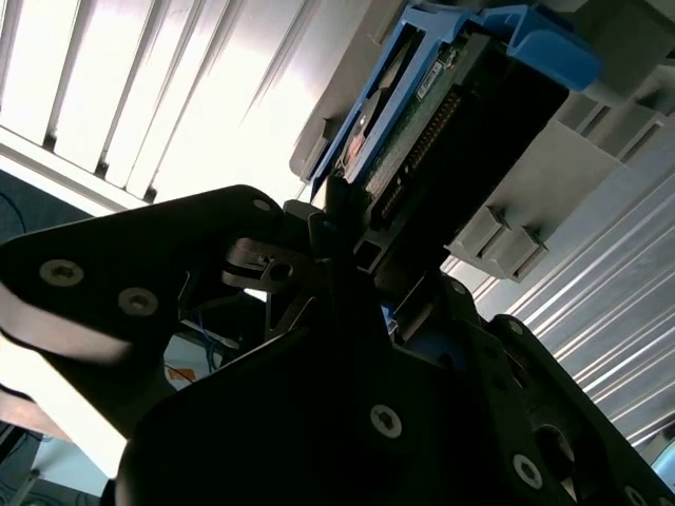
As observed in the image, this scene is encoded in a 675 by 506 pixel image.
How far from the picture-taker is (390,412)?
69 mm

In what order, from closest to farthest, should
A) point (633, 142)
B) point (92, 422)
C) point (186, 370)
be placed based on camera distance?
point (92, 422) → point (633, 142) → point (186, 370)

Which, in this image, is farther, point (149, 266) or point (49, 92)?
point (49, 92)

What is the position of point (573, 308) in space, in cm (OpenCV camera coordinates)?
(21.4, 5.2, 37.5)

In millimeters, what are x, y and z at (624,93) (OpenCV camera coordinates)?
(101, -55, 145)

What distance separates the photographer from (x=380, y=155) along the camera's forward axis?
15.0 cm

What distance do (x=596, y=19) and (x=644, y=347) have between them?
0.376 meters

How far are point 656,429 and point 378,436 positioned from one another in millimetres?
552

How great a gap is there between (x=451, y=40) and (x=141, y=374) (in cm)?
12.1

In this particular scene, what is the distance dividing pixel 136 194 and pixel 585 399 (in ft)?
1.071

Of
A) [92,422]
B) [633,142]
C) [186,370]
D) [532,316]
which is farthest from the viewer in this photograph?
[186,370]

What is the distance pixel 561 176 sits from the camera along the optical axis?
30.3cm

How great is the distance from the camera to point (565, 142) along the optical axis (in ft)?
0.948

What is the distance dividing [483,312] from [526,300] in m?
0.039

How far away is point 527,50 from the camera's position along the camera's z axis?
0.093 meters

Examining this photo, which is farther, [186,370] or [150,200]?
[186,370]

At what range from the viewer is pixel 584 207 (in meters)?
0.322

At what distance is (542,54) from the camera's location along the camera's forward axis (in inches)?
3.68

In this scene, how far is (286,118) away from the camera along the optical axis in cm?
29.5

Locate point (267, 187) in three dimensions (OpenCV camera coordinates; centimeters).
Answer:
(-5.4, -4.9, 32.3)

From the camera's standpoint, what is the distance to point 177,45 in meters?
0.272

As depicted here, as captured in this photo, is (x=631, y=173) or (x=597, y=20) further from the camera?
(x=631, y=173)

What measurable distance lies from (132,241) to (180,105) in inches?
9.46
